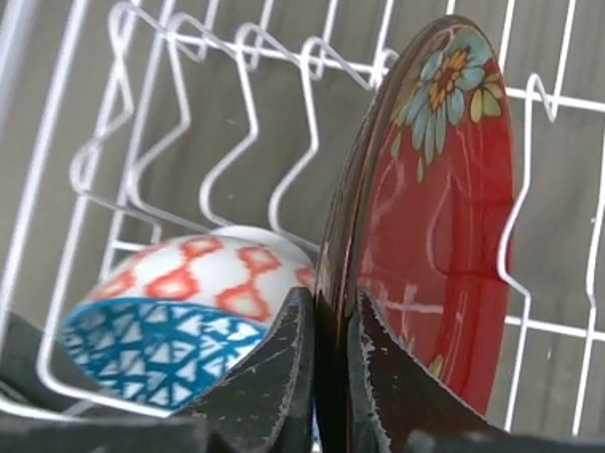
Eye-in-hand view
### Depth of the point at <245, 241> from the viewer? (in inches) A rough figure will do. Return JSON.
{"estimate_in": 9}

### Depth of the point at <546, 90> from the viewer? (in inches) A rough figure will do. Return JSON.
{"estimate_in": 13}

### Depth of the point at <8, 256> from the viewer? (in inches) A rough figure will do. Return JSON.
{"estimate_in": 13}

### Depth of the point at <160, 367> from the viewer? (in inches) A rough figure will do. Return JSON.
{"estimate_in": 8}

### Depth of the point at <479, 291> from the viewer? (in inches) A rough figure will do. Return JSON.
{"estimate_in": 9}

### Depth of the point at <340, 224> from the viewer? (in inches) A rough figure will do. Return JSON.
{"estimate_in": 5}

